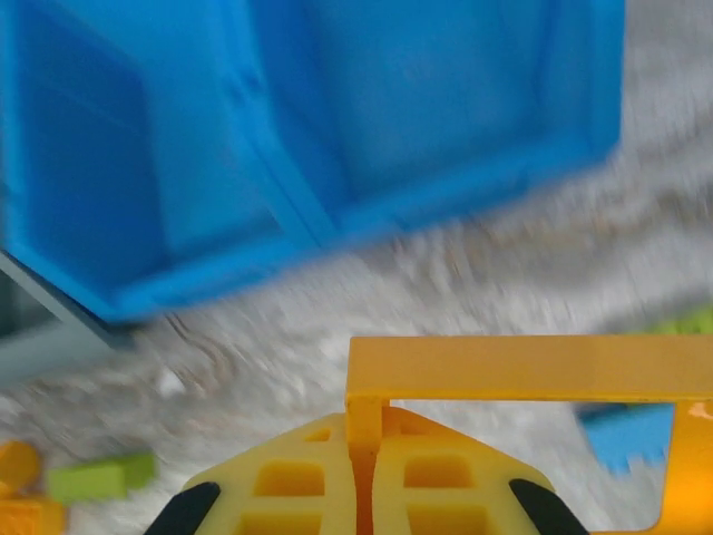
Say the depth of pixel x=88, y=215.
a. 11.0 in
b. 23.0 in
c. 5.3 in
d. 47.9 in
a. 11.0 in
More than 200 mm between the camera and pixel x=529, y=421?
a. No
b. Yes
b. Yes
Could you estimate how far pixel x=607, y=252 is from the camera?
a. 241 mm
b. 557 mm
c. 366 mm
a. 241 mm
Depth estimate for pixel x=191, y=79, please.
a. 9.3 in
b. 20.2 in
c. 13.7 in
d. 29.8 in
c. 13.7 in
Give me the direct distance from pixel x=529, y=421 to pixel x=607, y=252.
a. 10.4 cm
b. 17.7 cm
a. 10.4 cm
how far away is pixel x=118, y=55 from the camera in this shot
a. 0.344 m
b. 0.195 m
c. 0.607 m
a. 0.344 m
